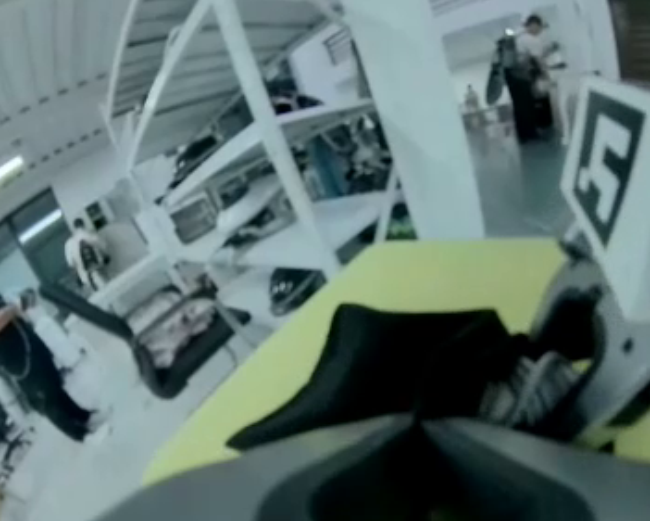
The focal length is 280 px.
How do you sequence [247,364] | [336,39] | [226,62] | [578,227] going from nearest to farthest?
1. [578,227]
2. [247,364]
3. [226,62]
4. [336,39]

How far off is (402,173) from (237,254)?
2.588ft

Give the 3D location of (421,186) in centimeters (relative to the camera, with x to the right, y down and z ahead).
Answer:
(35.5, -29.1, 100.7)

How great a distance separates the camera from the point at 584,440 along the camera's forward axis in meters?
0.075

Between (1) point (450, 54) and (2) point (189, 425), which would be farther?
(1) point (450, 54)

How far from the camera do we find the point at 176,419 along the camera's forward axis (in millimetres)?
1571

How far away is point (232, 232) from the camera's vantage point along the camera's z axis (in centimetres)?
134.8

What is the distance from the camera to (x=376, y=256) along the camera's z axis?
572mm

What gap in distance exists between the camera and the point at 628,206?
0.172 ft

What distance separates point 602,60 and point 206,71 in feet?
9.243

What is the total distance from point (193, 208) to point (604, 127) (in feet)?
18.099

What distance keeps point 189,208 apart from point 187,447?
17.023 feet

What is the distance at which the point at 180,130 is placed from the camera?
183.6 cm

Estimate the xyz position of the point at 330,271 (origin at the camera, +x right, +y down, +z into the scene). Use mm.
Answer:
(16, 35, 893)

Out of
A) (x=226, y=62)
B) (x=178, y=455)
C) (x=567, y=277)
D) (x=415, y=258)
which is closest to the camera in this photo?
(x=567, y=277)

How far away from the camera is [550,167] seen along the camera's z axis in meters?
1.708

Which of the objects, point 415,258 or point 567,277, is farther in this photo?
point 415,258

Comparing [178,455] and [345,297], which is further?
[345,297]

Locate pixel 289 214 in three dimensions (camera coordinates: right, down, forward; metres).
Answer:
(-0.177, -0.228, 1.420)

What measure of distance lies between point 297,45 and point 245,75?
0.720m

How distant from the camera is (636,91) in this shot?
0.043 meters

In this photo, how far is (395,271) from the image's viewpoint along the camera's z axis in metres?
0.494

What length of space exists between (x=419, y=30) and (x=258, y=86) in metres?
0.582
